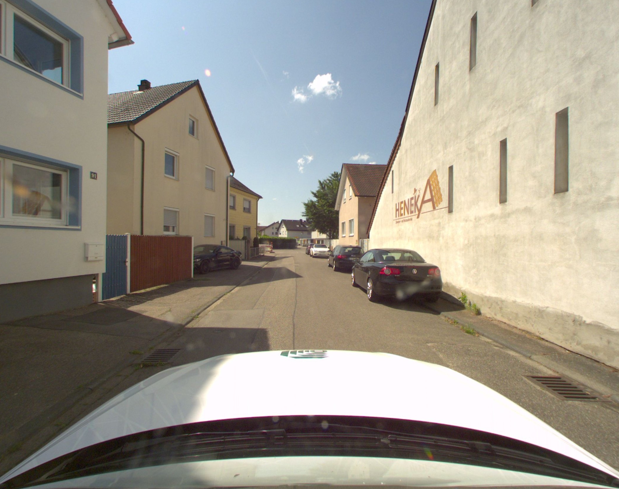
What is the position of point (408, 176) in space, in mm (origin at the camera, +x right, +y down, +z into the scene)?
(3642, -2494, 10761)

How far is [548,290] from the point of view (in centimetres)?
470

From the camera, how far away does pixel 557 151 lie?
4.63 meters

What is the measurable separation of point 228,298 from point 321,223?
111 feet

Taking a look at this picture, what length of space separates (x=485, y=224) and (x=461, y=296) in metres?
1.83

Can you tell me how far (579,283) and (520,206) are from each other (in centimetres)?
162

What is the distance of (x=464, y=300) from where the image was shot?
6916 mm

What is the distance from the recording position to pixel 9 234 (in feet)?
16.1

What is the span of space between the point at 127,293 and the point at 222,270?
6.86 m

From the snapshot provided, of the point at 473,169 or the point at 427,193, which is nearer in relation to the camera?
the point at 473,169

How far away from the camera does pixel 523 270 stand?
5199mm

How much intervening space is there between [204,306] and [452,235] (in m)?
6.55

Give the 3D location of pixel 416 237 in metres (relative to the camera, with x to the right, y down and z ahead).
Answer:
(3.65, -0.23, 9.96)

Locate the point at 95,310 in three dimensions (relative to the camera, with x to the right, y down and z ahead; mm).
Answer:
(-4668, 1420, 6055)

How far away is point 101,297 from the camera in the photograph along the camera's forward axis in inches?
269

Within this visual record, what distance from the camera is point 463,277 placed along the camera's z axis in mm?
7092

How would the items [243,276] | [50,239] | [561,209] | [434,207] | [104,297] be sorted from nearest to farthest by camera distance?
[561,209]
[50,239]
[104,297]
[434,207]
[243,276]

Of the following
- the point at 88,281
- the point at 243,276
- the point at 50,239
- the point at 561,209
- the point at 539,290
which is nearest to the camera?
the point at 561,209

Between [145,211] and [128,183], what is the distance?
1338 millimetres

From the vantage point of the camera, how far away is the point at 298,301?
736 centimetres

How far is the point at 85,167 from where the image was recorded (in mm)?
6225

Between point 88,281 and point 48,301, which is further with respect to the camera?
point 88,281
